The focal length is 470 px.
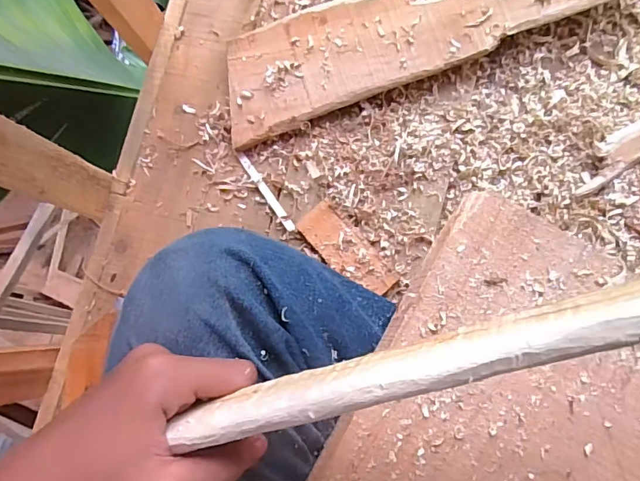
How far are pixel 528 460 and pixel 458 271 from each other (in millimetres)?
118

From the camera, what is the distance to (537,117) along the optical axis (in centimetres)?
48.9

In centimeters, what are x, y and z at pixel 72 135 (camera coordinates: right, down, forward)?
(-47.1, -20.0, 92.0)

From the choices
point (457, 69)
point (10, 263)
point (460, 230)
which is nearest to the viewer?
point (460, 230)

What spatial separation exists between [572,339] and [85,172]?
0.49m

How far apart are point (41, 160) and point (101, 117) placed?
0.58 m

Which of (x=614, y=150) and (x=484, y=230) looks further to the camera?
(x=614, y=150)

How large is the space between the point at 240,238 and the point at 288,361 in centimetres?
8.2

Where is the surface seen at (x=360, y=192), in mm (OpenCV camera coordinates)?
(45, -52, 508)

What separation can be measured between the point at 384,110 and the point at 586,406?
1.163 ft

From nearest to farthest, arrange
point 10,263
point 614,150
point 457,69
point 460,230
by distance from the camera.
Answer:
1. point 460,230
2. point 614,150
3. point 457,69
4. point 10,263

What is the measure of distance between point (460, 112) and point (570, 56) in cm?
13.8

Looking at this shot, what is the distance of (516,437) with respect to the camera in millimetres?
269

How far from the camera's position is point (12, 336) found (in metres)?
1.80

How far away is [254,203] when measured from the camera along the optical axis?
52.4 cm

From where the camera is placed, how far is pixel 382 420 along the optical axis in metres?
0.26

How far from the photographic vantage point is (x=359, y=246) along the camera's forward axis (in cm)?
48.7

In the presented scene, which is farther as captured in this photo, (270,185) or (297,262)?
(270,185)

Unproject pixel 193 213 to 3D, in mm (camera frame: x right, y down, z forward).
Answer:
(-141, -30, 530)

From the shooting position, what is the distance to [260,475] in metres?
0.26

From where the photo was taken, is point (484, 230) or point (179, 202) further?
point (179, 202)

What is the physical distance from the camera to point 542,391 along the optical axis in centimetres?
27.6

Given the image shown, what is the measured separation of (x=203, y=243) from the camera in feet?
0.92
